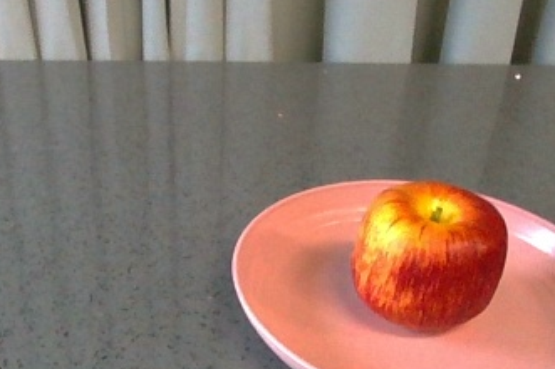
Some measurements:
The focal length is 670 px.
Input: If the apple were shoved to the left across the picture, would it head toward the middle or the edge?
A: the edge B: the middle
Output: B
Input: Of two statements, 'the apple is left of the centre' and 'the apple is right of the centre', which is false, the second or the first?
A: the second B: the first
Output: B
